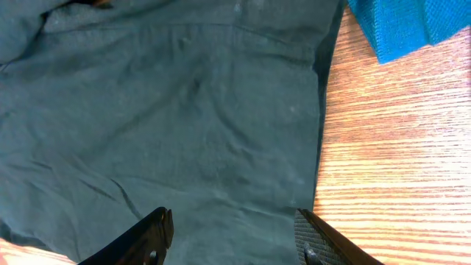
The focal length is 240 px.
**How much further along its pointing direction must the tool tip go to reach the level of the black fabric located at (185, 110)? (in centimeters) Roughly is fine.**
Approximately 10 cm

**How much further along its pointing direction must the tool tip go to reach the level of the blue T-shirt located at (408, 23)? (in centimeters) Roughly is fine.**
Approximately 4 cm

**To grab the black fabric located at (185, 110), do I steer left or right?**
Left

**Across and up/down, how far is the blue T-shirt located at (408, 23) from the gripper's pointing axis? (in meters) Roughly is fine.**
0.08 m to the right and 0.07 m up

